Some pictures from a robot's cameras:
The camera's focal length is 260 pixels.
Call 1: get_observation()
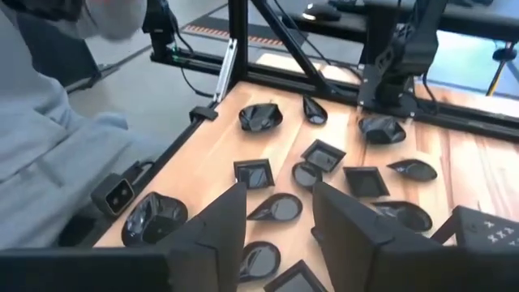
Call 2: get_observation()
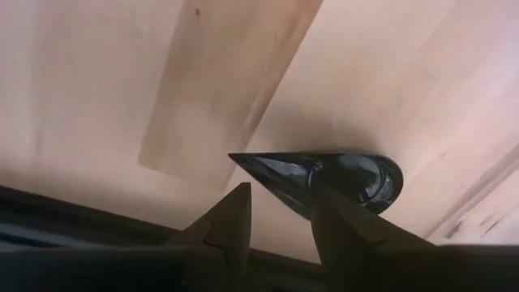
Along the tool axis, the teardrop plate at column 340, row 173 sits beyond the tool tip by 1.8 cm.
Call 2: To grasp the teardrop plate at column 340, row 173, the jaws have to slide right.
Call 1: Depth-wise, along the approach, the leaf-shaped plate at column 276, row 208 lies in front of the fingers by 24.5 cm.
